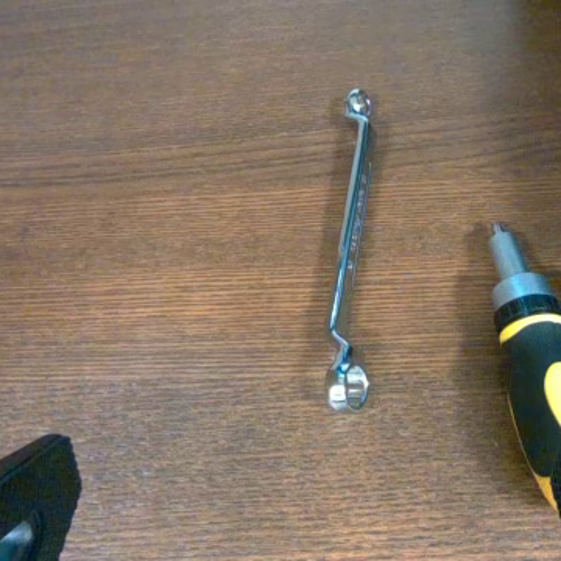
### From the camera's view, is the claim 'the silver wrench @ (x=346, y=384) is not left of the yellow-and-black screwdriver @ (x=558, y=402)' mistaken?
yes

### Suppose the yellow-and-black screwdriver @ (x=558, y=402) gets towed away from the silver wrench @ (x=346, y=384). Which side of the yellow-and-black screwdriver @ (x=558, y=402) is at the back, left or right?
left

